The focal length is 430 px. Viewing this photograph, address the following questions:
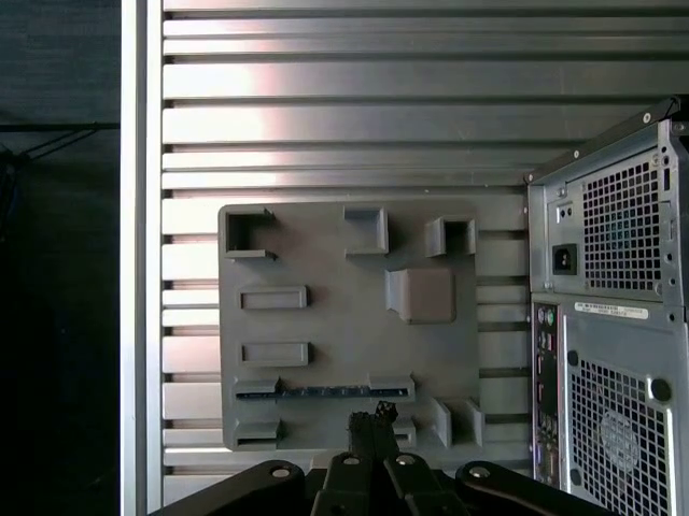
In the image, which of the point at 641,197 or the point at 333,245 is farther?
the point at 333,245

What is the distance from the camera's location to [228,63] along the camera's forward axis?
1.231 ft

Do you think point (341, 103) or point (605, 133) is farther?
point (341, 103)

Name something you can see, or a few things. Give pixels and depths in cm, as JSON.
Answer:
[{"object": "computer case", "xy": [620, 231], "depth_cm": 26.6}]

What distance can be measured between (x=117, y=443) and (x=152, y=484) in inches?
39.89

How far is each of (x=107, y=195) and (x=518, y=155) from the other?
3.968 ft

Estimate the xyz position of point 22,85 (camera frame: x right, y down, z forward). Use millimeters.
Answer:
(-970, -540, 1276)

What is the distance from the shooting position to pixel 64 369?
3.962 feet

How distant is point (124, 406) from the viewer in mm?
364

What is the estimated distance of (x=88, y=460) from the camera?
119.7 centimetres

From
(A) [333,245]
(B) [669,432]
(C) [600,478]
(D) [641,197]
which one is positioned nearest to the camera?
(B) [669,432]

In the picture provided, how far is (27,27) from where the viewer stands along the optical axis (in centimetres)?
128.9

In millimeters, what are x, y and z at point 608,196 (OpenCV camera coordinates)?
(175, -45, 278)

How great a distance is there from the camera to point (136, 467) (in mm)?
361

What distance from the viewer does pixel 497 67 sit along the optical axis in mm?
375

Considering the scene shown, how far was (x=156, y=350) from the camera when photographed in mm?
365

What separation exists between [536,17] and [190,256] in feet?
1.22

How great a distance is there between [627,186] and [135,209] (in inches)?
14.68
